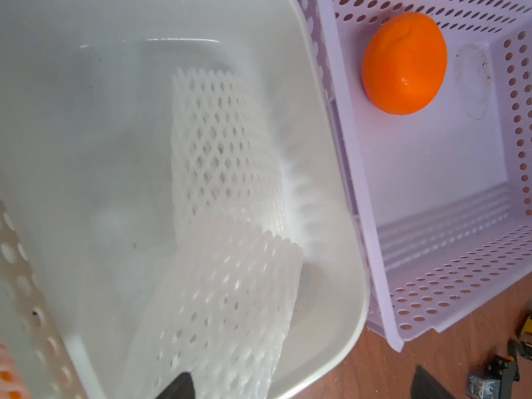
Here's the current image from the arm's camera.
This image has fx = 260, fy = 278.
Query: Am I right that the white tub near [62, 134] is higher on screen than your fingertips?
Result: Yes.
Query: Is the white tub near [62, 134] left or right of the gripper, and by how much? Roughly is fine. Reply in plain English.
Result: For the white tub near [62, 134]: 15 centimetres left.
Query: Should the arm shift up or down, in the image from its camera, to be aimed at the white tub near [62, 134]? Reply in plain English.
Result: It's up.
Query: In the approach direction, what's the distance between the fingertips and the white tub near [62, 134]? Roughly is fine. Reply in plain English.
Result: Something like 10 centimetres.
